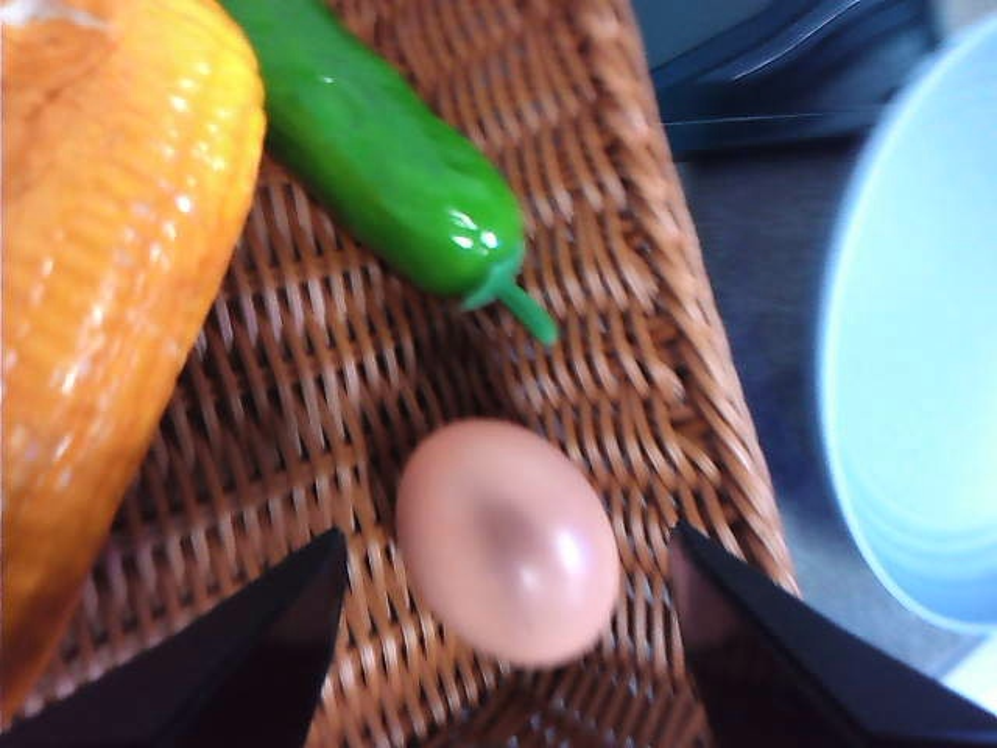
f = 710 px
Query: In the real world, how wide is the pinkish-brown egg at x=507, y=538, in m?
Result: roughly 0.056 m
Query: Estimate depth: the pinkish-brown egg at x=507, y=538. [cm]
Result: roughly 14.4 cm
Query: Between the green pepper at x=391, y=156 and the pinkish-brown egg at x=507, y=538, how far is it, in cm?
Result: roughly 8.2 cm
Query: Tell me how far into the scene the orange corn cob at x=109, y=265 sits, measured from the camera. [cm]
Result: roughly 10.5 cm
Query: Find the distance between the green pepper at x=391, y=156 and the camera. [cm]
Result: roughly 14.6 cm
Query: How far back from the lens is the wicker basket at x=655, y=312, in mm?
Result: roughly 160 mm
